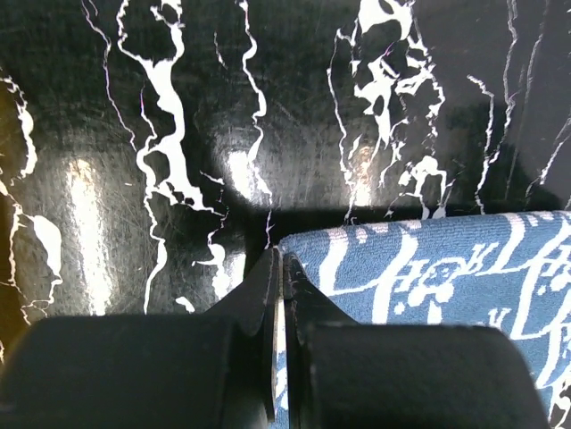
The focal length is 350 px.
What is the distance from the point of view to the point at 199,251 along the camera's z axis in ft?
0.534

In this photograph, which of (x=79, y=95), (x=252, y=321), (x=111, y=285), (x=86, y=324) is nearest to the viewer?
(x=86, y=324)

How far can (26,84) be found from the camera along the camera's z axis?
125 mm

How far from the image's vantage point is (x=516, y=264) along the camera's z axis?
0.695 ft

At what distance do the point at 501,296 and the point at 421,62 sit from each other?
156mm

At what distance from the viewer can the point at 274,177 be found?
16.3 cm

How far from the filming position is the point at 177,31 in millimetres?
134

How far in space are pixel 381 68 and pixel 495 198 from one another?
11.1cm

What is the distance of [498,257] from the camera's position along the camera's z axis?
201mm

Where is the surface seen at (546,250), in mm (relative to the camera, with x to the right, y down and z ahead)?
(161, 20, 214)

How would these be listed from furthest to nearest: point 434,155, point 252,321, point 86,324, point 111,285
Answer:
point 434,155, point 111,285, point 252,321, point 86,324

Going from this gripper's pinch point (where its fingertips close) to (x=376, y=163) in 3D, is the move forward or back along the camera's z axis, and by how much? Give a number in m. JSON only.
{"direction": "forward", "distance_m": 0.029}

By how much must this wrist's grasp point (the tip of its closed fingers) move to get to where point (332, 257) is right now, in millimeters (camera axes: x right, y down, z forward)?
(23, -1, 11)

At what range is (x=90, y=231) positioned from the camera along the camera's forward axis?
146mm

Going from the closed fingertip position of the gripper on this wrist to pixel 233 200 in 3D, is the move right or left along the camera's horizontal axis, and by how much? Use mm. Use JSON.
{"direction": "left", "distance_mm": 23}

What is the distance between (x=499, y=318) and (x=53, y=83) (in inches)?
10.85

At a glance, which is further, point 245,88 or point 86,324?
point 245,88

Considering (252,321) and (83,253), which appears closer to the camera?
(252,321)

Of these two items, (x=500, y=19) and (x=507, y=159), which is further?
(x=507, y=159)

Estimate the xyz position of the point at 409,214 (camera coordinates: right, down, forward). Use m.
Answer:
(0.069, -0.002, 0.194)

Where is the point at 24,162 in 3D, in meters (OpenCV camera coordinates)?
(-0.100, -0.021, 0.131)

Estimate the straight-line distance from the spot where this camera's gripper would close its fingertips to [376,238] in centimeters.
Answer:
4.7

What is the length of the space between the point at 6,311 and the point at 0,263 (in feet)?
0.072

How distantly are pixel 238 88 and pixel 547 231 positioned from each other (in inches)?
7.59

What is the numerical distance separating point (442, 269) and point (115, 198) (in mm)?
168

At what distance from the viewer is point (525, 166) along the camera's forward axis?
209 mm

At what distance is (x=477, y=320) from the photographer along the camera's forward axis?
8.81 inches
